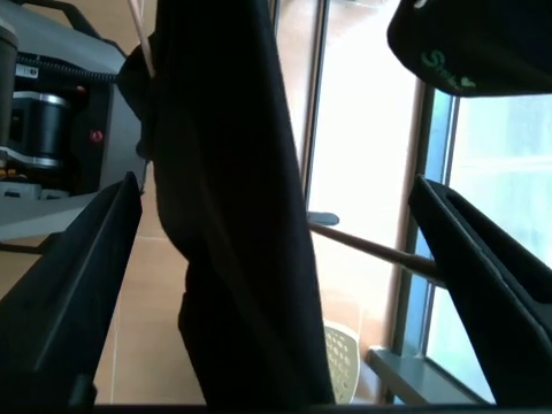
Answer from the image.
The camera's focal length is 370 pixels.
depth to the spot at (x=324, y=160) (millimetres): 1214
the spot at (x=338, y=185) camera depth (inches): 48.3
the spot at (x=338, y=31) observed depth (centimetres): 119.2
